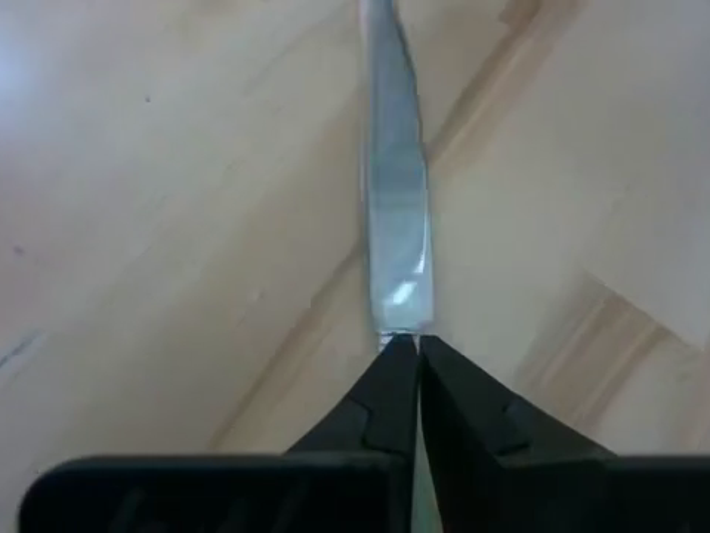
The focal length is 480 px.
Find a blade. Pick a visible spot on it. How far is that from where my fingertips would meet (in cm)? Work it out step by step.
Where the fingertips would meet: at (418, 355), depth: about 11.0 cm
Blade: at (394, 160), depth: about 14.6 cm
Forward = object depth - fingertip depth = 14.6 - 11.0 = 3.6 cm
Right of the fingertips: about -0.4 cm
Down from the fingertips: about -5.3 cm
Distance = sqrt(forward^2 + right^2 + down^2) = sqrt(3.6^2 + (-0.4)^2 + (-5.3)^2) = 6.4 cm
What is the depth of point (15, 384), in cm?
11.8
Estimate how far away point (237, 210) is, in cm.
13.7
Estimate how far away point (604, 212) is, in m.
0.15
